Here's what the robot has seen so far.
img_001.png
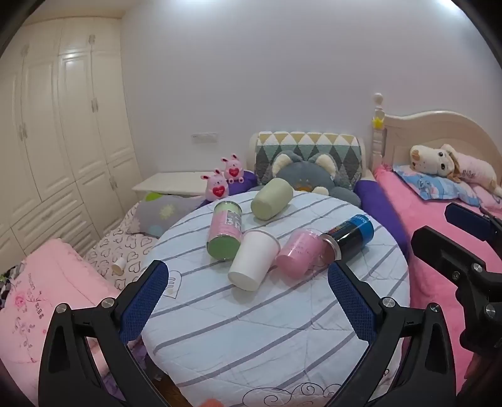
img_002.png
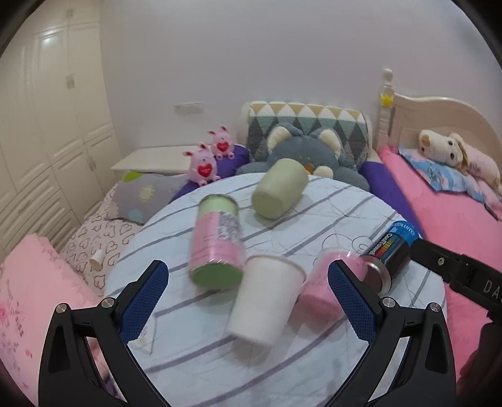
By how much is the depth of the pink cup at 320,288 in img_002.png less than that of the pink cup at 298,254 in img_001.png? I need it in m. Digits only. 0.117
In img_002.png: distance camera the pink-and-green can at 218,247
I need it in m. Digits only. 0.211
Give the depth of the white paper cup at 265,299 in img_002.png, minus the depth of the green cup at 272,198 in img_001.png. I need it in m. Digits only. -0.291
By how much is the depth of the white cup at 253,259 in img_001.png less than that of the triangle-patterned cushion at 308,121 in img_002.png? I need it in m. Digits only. 0.606
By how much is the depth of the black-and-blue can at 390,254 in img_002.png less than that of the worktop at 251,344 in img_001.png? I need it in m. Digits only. 0.031
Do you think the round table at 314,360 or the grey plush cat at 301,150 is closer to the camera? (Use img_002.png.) round table
